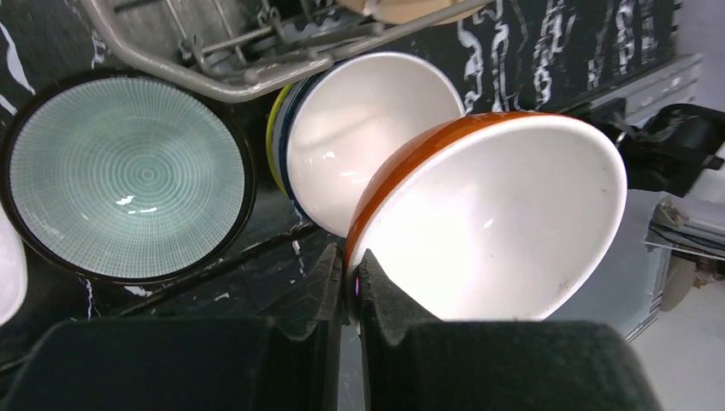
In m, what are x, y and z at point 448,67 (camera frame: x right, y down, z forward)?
(0.090, -0.137, 0.356)

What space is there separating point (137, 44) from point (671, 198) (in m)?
0.85

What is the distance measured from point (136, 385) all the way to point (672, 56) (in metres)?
0.75

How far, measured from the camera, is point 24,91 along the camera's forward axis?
0.711 ft

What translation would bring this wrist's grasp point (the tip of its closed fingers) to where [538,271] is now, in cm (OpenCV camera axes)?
(8.9, 1.2, 2.5)

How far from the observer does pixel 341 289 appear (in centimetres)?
11.0

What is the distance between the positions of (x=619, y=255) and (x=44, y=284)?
2.612 ft

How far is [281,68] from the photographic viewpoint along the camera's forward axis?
0.13 m

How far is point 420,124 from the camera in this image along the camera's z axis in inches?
9.17

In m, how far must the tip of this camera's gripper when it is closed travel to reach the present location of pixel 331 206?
0.09

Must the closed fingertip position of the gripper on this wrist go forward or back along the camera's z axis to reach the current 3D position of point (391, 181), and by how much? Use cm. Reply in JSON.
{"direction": "back", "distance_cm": 3.4}

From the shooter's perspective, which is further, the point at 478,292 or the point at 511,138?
the point at 478,292

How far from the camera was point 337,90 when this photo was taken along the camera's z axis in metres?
0.21

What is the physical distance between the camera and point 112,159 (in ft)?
0.74

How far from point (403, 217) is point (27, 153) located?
18.0cm

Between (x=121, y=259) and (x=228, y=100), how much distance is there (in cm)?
14.3

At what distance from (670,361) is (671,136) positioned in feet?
8.05

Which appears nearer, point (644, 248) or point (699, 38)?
point (699, 38)

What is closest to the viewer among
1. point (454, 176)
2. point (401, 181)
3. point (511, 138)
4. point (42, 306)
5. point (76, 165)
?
point (401, 181)

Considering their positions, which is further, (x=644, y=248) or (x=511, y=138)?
(x=644, y=248)

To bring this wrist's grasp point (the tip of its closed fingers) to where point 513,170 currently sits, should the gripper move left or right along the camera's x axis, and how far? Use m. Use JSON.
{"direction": "right", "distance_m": 0.070}

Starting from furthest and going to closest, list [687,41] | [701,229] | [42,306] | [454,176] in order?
[701,229], [687,41], [42,306], [454,176]

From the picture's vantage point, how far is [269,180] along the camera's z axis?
0.30 meters

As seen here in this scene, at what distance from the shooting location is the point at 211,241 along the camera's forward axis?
0.755 ft

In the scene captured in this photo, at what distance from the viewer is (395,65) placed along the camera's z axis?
0.687 ft

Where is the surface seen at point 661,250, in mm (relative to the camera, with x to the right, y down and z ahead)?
(617, 83, 736)

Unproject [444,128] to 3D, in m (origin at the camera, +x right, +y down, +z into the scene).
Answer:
(0.029, -0.027, 0.122)
